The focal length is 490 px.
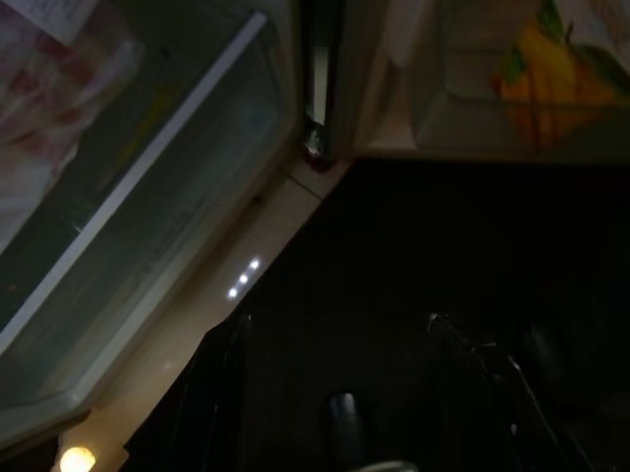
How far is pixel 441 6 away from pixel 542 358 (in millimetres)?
526

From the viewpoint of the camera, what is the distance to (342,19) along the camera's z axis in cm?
39.7

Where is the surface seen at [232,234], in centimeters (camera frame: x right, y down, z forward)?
(-12.0, -0.1, 72.2)

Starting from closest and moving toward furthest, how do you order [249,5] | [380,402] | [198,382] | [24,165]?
[198,382] → [24,165] → [249,5] → [380,402]

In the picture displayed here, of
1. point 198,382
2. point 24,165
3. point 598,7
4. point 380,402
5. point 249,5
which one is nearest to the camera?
point 198,382

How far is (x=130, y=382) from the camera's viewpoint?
26.59 inches

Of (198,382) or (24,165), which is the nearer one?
(198,382)

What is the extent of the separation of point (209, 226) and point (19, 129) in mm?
296

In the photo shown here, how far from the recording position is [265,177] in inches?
27.96

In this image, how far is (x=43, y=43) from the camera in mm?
354

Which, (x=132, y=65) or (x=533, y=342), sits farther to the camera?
(x=533, y=342)

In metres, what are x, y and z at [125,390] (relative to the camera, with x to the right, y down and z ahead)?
(-0.264, 0.216, 0.673)

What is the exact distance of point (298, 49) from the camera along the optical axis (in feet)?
1.723

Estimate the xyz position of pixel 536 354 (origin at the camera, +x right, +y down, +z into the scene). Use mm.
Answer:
(307, 165, 678)

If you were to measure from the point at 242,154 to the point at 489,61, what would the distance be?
372 mm

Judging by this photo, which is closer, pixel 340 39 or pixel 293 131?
pixel 340 39

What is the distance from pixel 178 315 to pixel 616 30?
0.602 metres

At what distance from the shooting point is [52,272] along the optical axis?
0.424 m

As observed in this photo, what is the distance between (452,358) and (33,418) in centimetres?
63.0

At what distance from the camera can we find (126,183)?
0.428 m

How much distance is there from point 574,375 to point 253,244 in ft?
1.581

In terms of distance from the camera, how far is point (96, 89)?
1.358 ft

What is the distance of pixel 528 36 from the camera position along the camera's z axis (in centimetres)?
31.7
